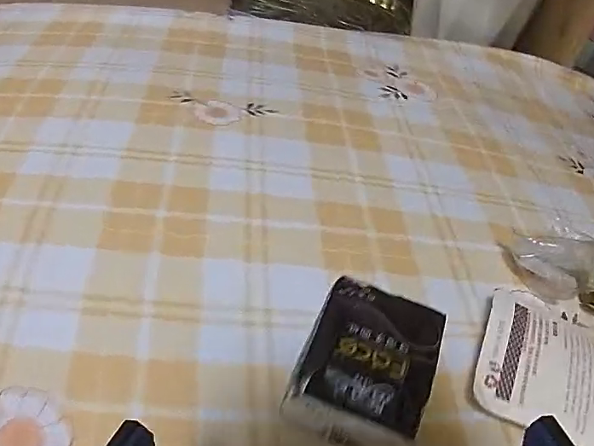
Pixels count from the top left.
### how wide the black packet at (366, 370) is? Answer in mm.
50

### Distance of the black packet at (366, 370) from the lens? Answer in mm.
185

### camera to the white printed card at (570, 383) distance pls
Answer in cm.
21.3

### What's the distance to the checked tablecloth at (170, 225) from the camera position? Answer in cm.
23.6

